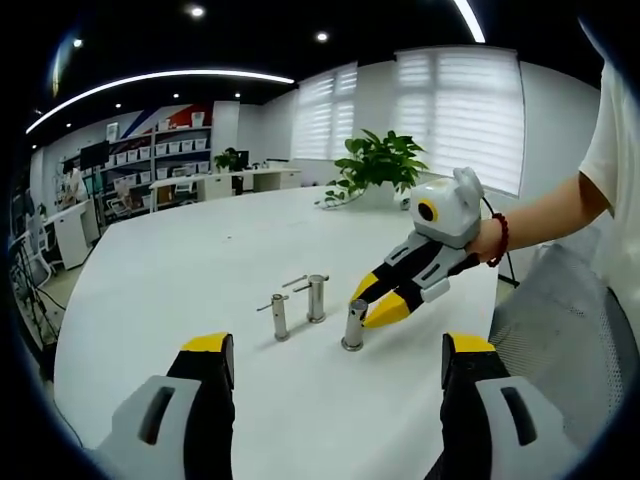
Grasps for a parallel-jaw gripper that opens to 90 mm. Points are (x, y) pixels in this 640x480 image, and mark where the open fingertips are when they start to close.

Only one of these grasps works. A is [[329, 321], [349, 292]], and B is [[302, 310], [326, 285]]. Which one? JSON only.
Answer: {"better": "B", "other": "misses"}

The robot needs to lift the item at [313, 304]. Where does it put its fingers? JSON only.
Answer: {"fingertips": [[289, 304], [339, 291]]}

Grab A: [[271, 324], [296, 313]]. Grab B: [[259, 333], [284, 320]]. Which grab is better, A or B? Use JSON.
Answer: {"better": "A", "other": "finger_hits_object"}

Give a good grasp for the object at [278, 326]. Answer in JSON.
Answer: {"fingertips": [[267, 311], [294, 320]]}

